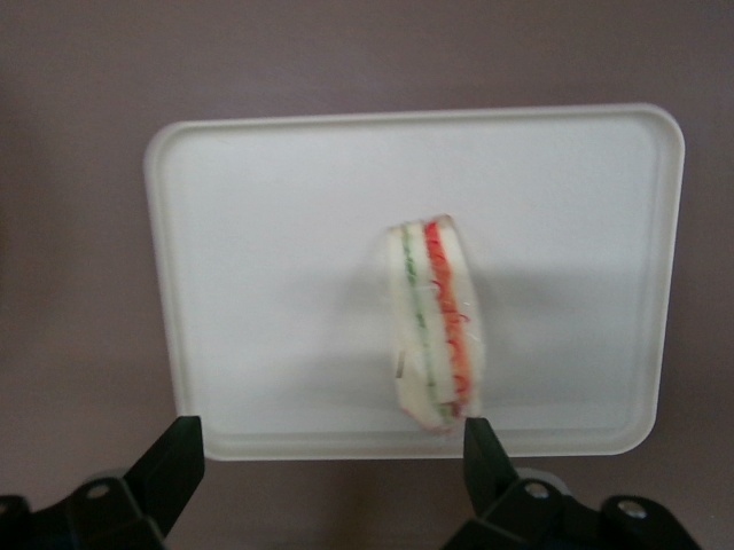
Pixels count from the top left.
Planning a pinch grasp on the sandwich: how wide is it? Reply in plain English.
Answer: About 62 millimetres.
how long the sandwich is? Reply in plain English.
Answer: Estimated 150 millimetres.
The sandwich @ column 436, row 327 is how far from the tray @ column 276, row 229? Reply in plain English.
Answer: Best guess: 137 millimetres.
